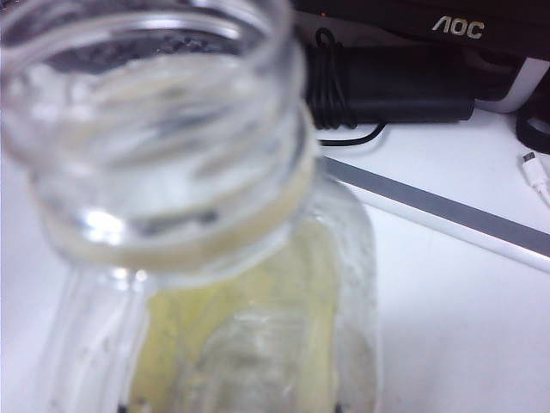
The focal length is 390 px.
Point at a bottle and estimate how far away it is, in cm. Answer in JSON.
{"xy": [216, 316], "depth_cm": 19.3}
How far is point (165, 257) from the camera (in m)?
0.22
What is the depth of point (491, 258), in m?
0.22
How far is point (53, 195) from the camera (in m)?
0.26
